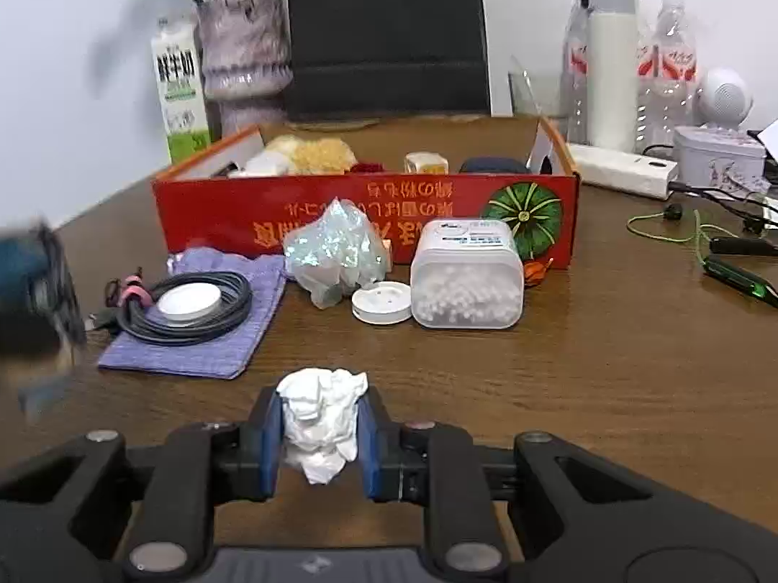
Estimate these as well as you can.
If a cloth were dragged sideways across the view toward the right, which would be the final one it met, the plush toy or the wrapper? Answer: the plush toy
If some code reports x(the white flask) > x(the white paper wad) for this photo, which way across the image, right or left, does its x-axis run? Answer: right
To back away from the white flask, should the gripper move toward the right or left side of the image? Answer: left
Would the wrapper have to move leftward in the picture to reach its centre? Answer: no
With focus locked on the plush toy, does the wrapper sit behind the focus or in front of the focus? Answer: in front of the focus
